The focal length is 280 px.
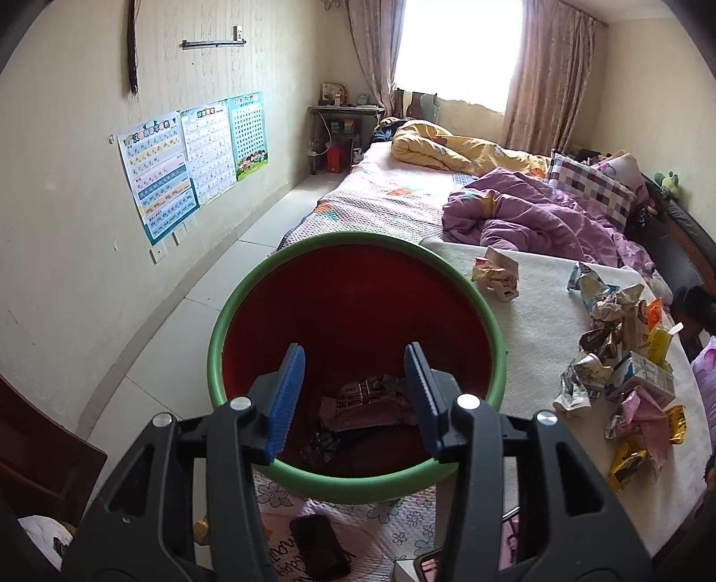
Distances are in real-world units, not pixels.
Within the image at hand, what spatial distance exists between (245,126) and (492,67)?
2333mm

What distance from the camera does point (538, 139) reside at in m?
2.08

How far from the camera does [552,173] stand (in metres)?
1.38

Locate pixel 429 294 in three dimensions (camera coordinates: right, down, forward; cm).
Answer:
(7.6, 1.4, 27.8)

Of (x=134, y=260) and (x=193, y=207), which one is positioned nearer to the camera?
(x=134, y=260)

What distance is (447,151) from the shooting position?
1608 mm

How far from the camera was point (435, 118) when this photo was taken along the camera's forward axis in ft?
7.58

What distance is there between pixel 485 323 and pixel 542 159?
2075 millimetres

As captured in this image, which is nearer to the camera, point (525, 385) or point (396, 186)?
point (525, 385)

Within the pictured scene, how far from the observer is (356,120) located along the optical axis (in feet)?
8.22

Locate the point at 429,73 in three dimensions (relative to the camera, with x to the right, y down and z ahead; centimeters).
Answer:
(71.7, -204.4, 207.9)

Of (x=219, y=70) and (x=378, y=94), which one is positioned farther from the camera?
(x=378, y=94)

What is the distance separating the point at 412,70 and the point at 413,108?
0.42 m

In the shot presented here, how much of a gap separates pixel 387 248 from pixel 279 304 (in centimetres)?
12.6

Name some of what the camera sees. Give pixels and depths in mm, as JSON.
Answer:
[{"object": "green-rimmed red bin", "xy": [358, 251], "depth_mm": 289}]

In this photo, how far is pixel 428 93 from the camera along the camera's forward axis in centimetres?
221.7

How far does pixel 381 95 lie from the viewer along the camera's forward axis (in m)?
2.30

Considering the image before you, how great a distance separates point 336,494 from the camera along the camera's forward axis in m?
0.12
